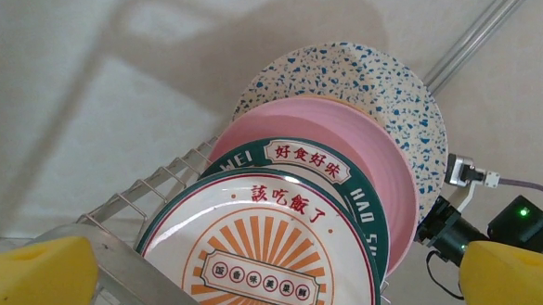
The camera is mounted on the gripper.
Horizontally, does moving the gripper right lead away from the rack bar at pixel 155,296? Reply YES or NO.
YES
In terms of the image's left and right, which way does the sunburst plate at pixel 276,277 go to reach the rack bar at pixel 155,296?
left
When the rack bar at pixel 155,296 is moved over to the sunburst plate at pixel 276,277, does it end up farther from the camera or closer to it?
farther
